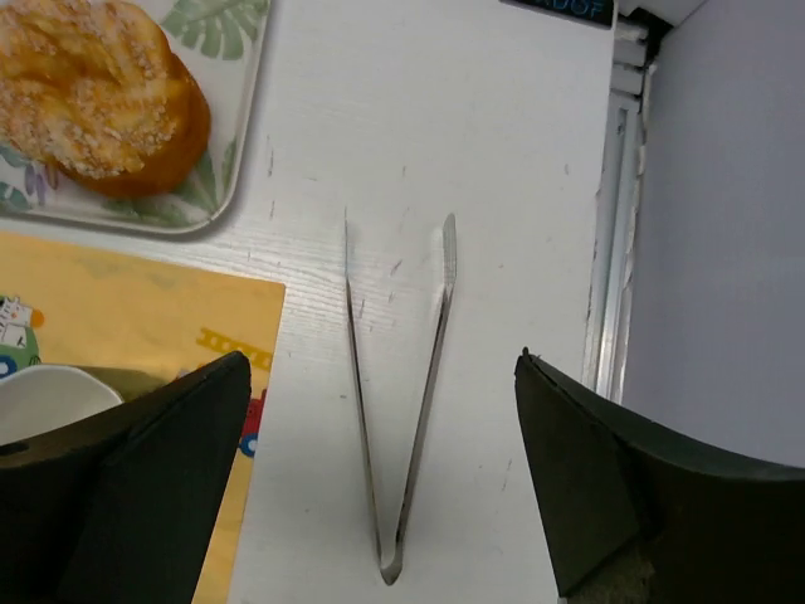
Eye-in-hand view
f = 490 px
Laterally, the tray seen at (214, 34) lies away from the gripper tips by fourteen centimetres left.
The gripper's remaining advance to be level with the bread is nineteen centimetres.
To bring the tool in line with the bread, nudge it left.
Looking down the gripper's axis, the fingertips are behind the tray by thirty-two centimetres.
